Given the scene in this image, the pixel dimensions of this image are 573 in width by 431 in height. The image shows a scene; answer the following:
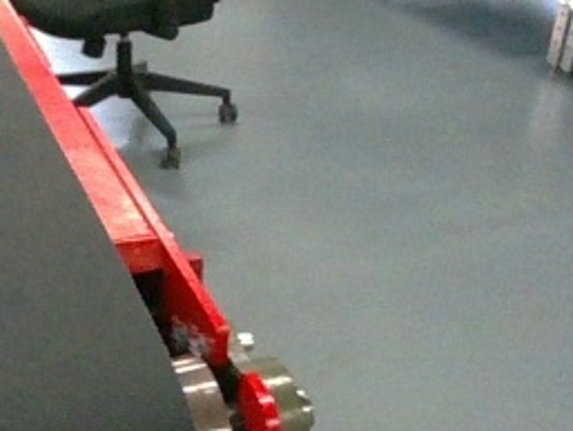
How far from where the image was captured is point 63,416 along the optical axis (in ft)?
1.37

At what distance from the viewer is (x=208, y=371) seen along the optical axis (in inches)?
18.58

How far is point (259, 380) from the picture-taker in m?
0.46

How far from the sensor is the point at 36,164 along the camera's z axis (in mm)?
647

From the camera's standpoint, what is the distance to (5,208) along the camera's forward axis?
0.58 m

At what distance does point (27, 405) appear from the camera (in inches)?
16.51

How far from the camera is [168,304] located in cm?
55.2

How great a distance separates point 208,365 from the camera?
1.635 feet

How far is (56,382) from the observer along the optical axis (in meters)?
0.43
